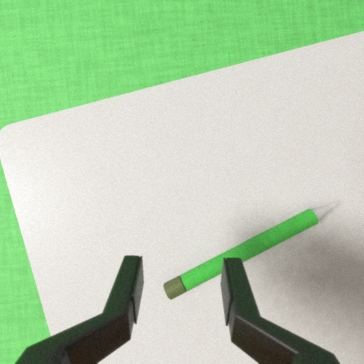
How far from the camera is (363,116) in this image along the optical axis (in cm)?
21.8

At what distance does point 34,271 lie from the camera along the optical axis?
206 mm

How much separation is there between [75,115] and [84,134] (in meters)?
0.015

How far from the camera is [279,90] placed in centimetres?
21.6

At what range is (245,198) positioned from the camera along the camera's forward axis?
213 mm

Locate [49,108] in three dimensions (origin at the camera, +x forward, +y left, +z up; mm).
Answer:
(209, 98, 54)

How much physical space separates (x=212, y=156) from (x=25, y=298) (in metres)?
0.173

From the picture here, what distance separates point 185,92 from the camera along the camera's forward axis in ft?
0.699

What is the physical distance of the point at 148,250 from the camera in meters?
0.210

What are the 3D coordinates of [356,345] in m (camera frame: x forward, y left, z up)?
(0.215, -0.135, -0.126)

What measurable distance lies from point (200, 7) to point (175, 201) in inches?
5.92

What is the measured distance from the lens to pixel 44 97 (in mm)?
209

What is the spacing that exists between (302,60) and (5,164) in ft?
0.784

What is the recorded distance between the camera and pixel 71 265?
208 mm
